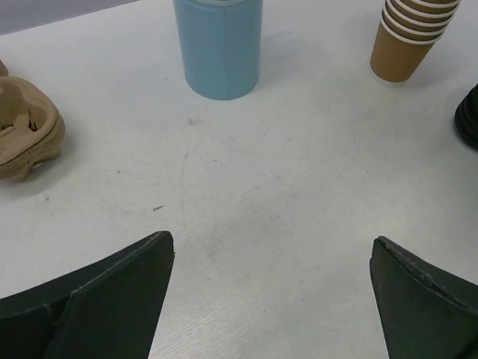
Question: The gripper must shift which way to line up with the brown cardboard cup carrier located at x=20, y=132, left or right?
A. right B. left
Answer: B

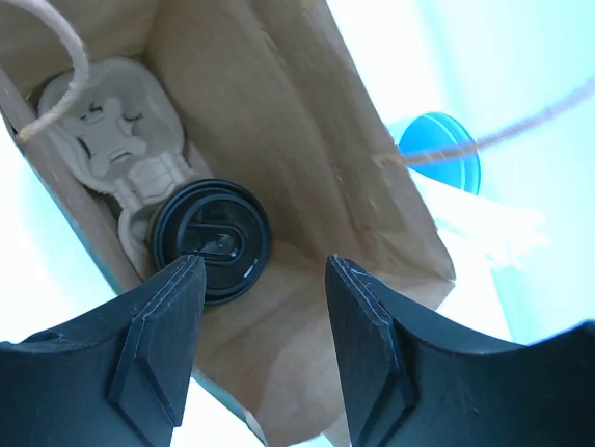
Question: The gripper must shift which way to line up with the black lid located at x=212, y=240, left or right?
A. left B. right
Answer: A

